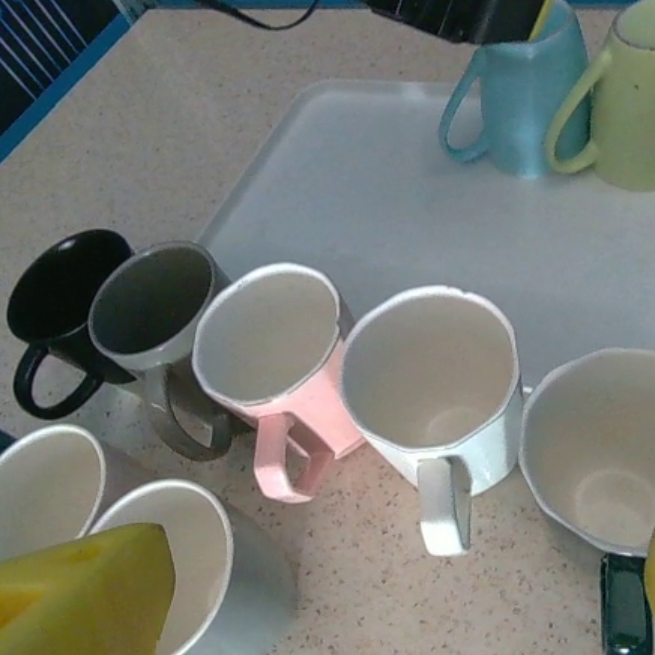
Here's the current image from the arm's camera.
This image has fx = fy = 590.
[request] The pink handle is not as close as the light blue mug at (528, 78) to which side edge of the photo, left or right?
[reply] right
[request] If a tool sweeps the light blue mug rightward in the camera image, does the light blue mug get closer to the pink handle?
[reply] no
